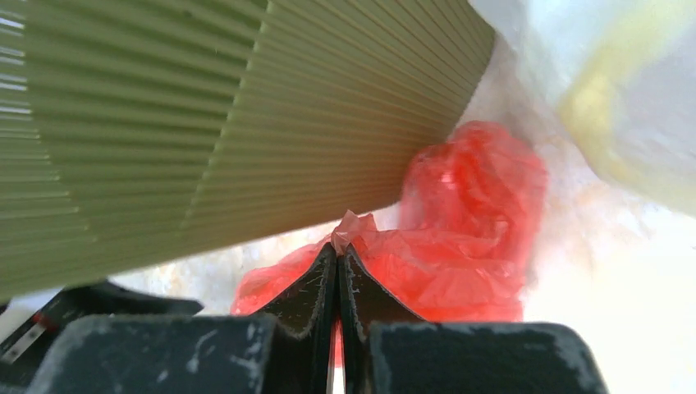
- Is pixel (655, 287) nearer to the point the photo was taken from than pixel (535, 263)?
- Yes
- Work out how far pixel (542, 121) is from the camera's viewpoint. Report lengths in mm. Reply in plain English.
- The camera's distance to pixel (542, 121) comes out to 230 millimeters.
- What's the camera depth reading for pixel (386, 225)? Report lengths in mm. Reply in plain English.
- The scene depth at pixel (386, 225) is 295 millimeters.
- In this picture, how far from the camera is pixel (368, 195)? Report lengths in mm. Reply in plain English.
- The camera's distance to pixel (368, 195) comes out to 238 millimeters.
